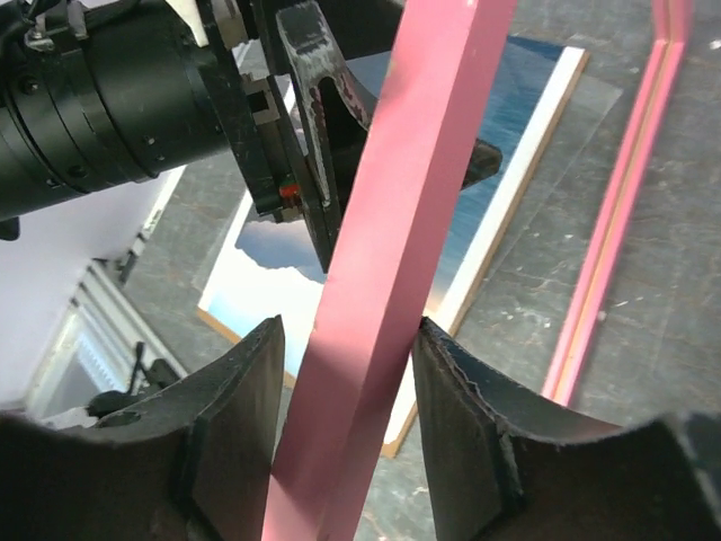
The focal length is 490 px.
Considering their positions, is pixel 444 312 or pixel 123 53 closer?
pixel 123 53

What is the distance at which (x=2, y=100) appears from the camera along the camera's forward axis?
0.143 m

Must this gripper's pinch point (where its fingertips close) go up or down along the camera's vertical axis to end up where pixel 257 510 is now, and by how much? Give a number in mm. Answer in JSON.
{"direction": "down", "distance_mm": 29}

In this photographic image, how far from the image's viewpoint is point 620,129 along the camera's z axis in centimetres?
40.2

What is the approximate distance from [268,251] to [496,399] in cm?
49.5

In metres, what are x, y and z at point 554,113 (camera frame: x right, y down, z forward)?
(0.169, -0.137, 0.425)

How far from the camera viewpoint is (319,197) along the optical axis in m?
0.157

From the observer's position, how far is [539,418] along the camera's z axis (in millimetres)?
73

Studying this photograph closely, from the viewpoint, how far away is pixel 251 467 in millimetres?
89

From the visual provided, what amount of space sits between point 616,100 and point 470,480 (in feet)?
1.391

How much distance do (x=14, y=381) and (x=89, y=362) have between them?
0.517 feet

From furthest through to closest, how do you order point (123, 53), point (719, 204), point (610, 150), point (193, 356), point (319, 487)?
point (193, 356), point (610, 150), point (719, 204), point (123, 53), point (319, 487)

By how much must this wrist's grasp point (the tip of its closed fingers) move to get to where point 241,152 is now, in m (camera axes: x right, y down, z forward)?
(-0.036, -0.057, 0.015)

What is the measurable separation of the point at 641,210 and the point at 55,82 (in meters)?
0.399

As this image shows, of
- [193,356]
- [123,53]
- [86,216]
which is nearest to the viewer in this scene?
[123,53]

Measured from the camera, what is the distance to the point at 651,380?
37.3 cm

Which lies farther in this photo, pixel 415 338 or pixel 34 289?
pixel 34 289

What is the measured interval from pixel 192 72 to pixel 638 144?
36.7 centimetres

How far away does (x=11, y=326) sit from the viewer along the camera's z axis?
69.0cm

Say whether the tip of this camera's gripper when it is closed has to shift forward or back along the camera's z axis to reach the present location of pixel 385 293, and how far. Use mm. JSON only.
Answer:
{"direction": "back", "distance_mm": 28}

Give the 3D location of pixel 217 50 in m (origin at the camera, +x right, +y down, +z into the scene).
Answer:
(-0.039, -0.060, 0.132)

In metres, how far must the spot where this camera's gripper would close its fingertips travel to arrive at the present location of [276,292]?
0.410

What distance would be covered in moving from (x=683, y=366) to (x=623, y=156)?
16.9 centimetres

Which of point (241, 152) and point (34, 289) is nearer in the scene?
point (241, 152)

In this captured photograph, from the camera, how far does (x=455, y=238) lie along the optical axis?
1.492 feet

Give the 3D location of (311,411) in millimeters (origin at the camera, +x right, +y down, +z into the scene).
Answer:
(-13, 37, 128)

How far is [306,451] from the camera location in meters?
0.128
